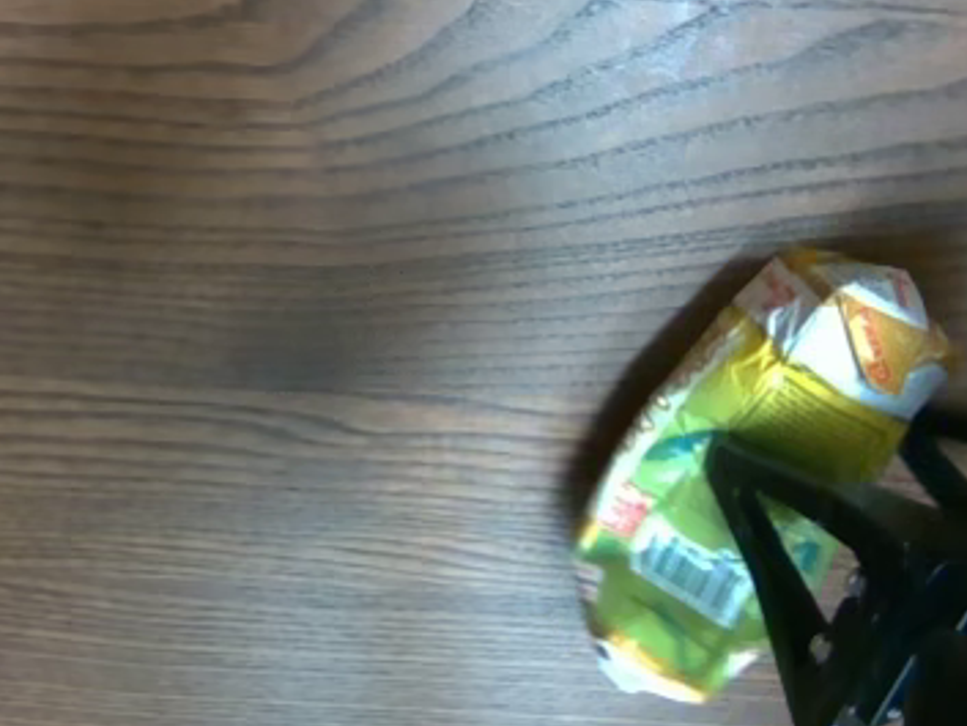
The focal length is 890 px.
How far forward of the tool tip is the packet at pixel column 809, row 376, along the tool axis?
139 millimeters
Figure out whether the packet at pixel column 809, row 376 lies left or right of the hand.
right
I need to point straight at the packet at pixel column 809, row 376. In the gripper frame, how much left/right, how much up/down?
right 102 millimeters, down 34 millimeters
